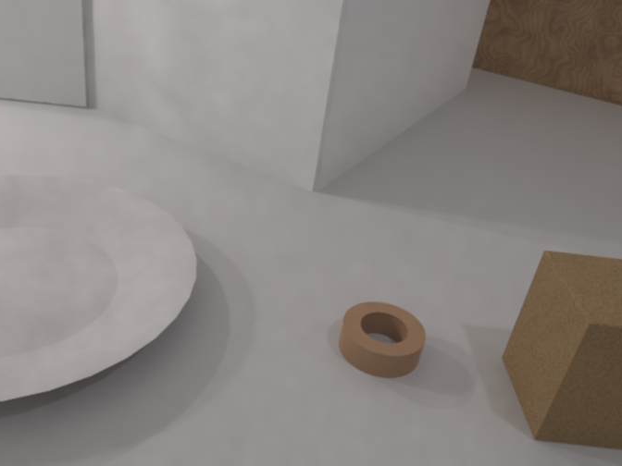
| depth of the box located at 602,353 | 0.34 m. |
| farther of the spot at pixel 352,416 and the spot at pixel 96,10 | The spot at pixel 96,10. |
| nearer of the spot at pixel 135,207 and the plate located at 10,287 | The plate located at 10,287. |
| the spot at pixel 391,345 observed depth | 0.40 m. |
| range to the spot at pixel 161,136 | 0.68 m. |
| the spot at pixel 531,299 depth | 0.40 m. |
| the spot at pixel 290,23 depth from viewpoint | 0.56 m. |
| line length the box located at 602,353 to the plate located at 10,287 | 0.37 m. |
